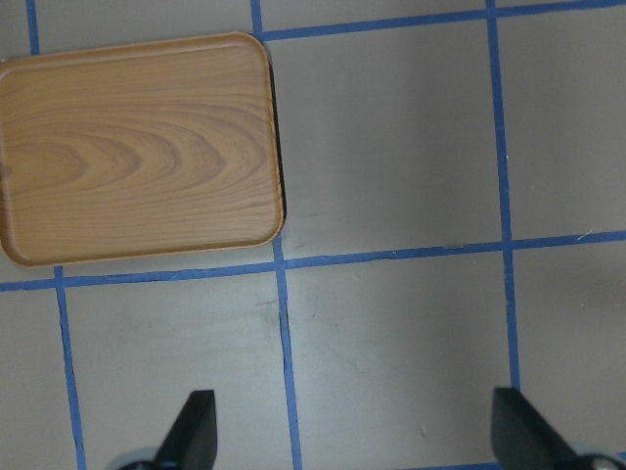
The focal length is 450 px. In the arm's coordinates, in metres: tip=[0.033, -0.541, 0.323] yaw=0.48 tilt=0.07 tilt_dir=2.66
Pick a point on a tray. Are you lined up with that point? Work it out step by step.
Tray: at (138, 149)
Going straight down, the gripper lands at: (340, 275)
Offset right in the image ≈ -0.216 m
Offset up in the image ≈ 0.137 m
Image right, in the arm's axes = (cos(yaw), sin(yaw)) = (cos(0.48), sin(0.48)) = (0.887, 0.462)
Image up, in the arm's axes = (-sin(yaw), cos(yaw)) = (-0.462, 0.887)
Move = offset right × image right + offset up × image up = -0.216 × (0.887, 0.462) + 0.137 × (-0.462, 0.887) = (-0.255, 0.022) m
Goal = tip + move = (0.033, -0.541) + (-0.255, 0.022) = (-0.222, -0.519) m
Distance to move = √((-0.255)² + 0.022²) = 0.256 m
Lined up (within 0.02 m)? 0.256 ≥ 0.02, so no
